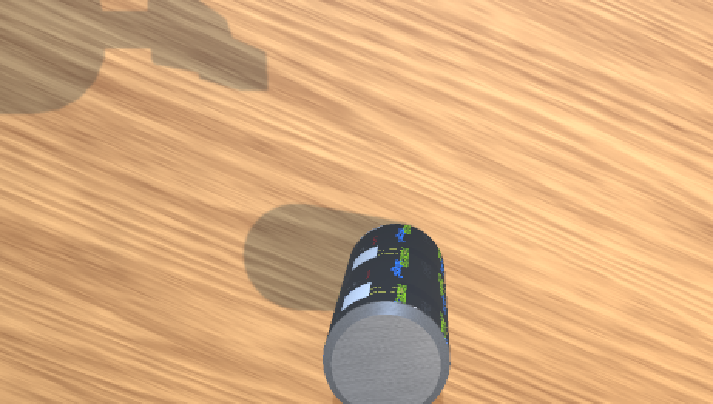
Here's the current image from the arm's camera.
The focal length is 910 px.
Operator: Is the can at pixel 389,326 more than 170 mm from where the picture was taken? (yes/no)
Robot: Yes.
Operator: How far is the can at pixel 389,326 away from the spot at 121,84?
Robot: Approximately 216 mm.
Operator: What distance separates the spot at 704,147 from the spot at 278,110?
Robot: It's about 228 mm.
Operator: Could you estimate how far the spot at 278,110 is from the camera?
Robot: It's roughly 487 mm from the lens.
